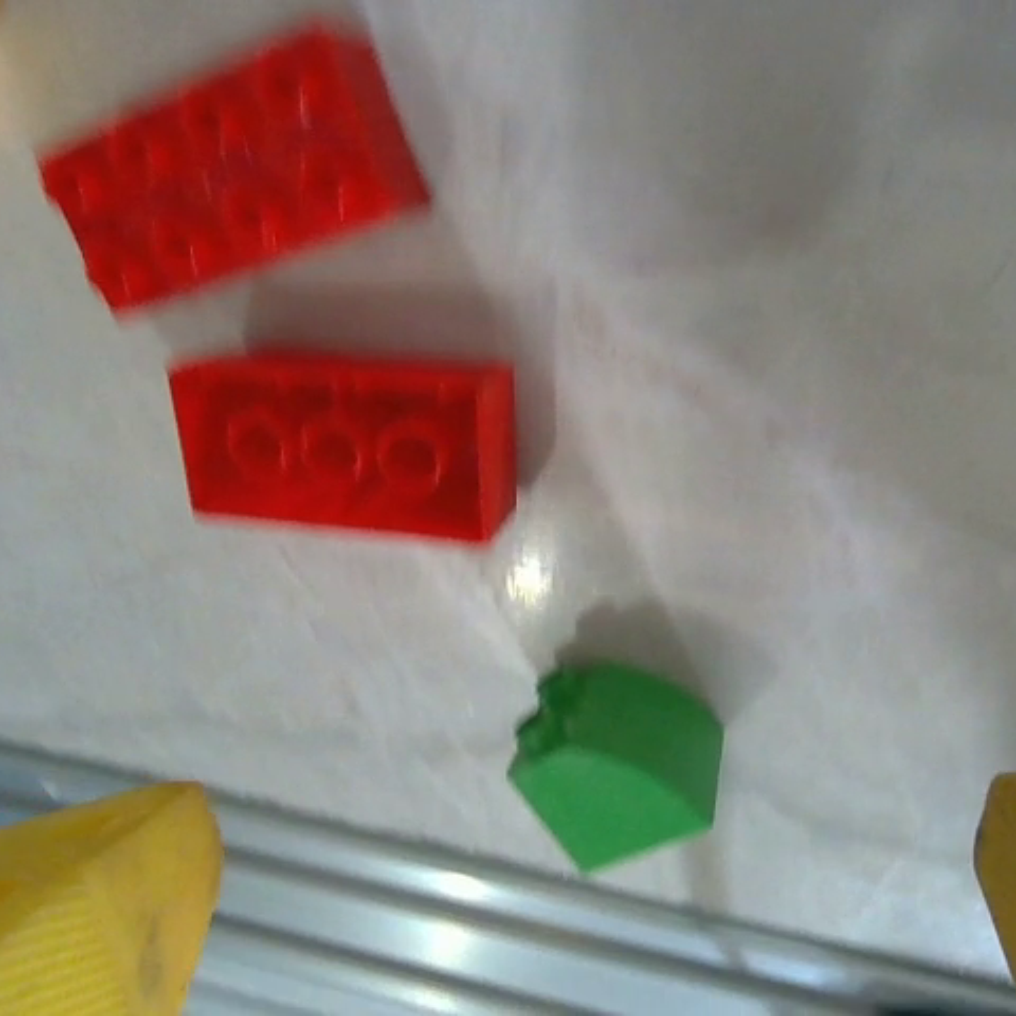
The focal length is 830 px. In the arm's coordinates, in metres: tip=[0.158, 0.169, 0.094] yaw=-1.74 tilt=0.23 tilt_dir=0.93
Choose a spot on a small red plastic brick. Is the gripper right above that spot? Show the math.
Small red plastic brick: pixel (396, 445)
Going straight down, the gripper lands at: (680, 537)
Error right in the picture ≈ -0.052 m
Error up in the picture ≈ 0.023 m
Picture right, in the arm's axes = (cos(yaw), sin(yaw)) = (cos(-1.74), sin(-1.74)) = (-0.168, -0.986)
Picture up, in the arm's axes = (-sin(yaw), cos(yaw)) = (0.986, -0.168)
Move = error right × picture right + error up × picture up = -0.052 × (-0.168, -0.986) + 0.023 × (0.986, -0.168) = (0.031, 0.047) m
Target = tip + move = (0.158, 0.169) + (0.031, 0.047) = (0.189, 0.216) m
Distance to move = √(0.031² + 0.047²) = 0.056 m
Lined up (within 0.02 m)? 0.056 ≥ 0.02, so no
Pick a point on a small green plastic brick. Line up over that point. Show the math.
Small green plastic brick: pixel (614, 767)
Going straight down, the gripper lands at: (680, 537)
Error right in the picture ≈ -0.009 m
Error up in the picture ≈ -0.037 m
Picture right, in the arm's axes = (cos(yaw), sin(yaw)) = (cos(-1.74), sin(-1.74)) = (-0.168, -0.986)
Picture up, in the arm's axes = (-sin(yaw), cos(yaw)) = (0.986, -0.168)
Move = error right × picture right + error up × picture up = -0.009 × (-0.168, -0.986) + (-0.037) × (0.986, -0.168) = (-0.035, 0.015) m
Target = tip + move = (0.158, 0.169) + (-0.035, 0.015) = (0.123, 0.184) m
Distance to move = √((-0.035)² + 0.015²) = 0.038 m
Lined up to begin with (within 0.02 m)? 0.038 ≥ 0.02, so no
